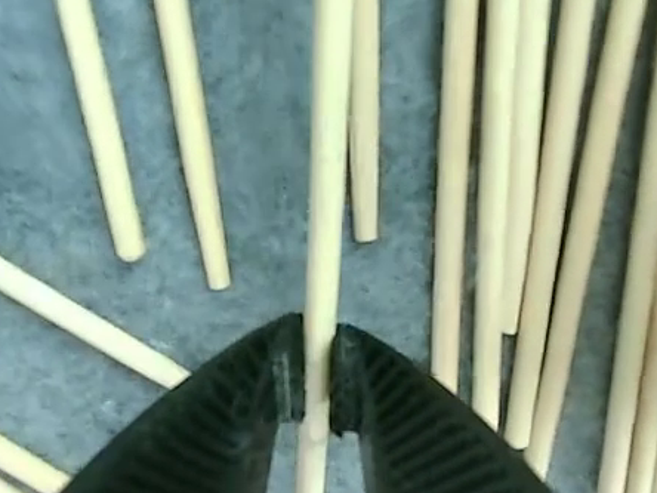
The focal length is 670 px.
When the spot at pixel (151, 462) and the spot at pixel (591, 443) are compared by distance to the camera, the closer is the spot at pixel (151, 462).
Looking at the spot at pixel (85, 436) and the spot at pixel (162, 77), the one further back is the spot at pixel (85, 436).
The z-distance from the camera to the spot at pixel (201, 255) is 5.5 inches.
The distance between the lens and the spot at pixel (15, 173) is 5.3 inches.
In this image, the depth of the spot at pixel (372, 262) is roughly 5.4 inches.
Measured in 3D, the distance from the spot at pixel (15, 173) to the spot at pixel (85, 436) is 2.4 inches.
